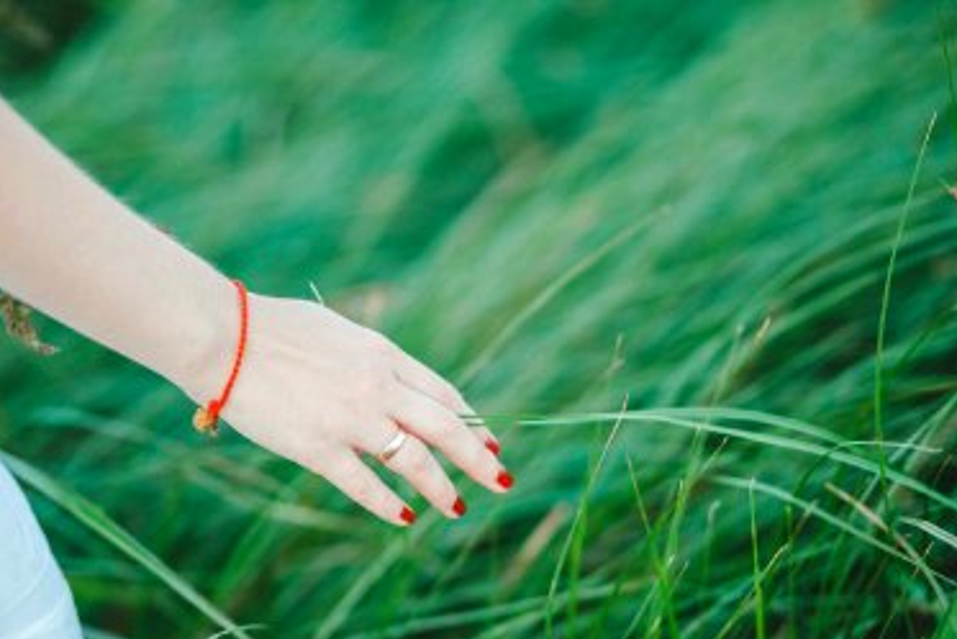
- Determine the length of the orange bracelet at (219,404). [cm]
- roughly 6.6 centimetres
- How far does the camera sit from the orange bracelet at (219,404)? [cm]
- roughly 82.5 centimetres
